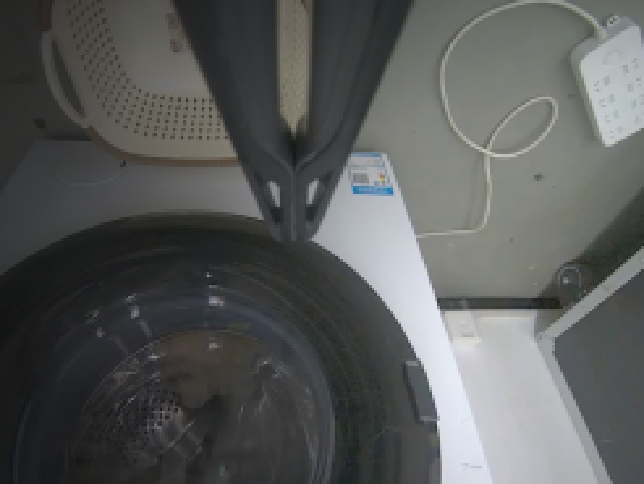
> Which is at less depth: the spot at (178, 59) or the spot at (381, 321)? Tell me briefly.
The spot at (381, 321) is closer to the camera.
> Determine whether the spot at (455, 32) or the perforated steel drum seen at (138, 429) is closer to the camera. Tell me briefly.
The perforated steel drum seen at (138, 429), it seems.
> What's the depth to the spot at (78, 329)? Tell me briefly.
About 379 millimeters.
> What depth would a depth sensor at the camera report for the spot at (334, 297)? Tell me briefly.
Looks like 442 millimeters.
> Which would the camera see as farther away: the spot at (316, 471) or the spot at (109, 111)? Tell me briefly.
I think the spot at (109, 111).
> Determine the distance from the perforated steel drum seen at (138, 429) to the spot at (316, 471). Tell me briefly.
Approximately 192 millimeters.
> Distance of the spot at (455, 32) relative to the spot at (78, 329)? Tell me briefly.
roughly 651 millimeters
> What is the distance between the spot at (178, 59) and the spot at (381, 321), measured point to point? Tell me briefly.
Roughly 470 millimeters.
